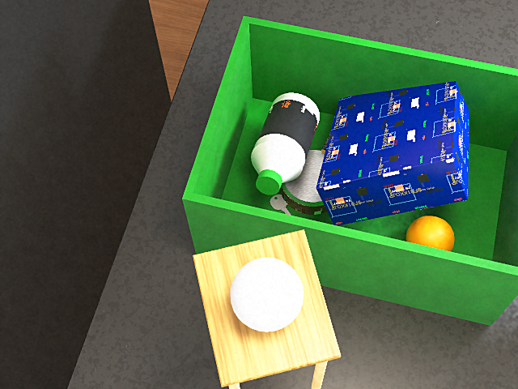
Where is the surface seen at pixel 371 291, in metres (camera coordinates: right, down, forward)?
(0.139, 0.119, 0.944)

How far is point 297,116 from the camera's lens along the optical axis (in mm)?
967

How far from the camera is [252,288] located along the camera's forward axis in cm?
58.5

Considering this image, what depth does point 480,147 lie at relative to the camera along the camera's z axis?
1.052 meters

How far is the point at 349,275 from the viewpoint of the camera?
3.010 ft

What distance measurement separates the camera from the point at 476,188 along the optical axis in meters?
1.024

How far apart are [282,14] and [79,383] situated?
61.2cm

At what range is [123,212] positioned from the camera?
1.643 meters

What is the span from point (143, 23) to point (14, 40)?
1.709 feet

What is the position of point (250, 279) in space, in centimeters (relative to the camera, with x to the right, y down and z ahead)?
(-0.7, 6.5, 58.9)

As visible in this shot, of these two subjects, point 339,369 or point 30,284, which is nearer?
point 339,369

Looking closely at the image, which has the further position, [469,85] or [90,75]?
[90,75]

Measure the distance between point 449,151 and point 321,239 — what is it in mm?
169

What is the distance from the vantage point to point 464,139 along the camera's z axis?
908 millimetres

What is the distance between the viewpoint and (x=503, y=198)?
99.9 cm

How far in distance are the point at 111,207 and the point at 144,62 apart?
0.301 metres
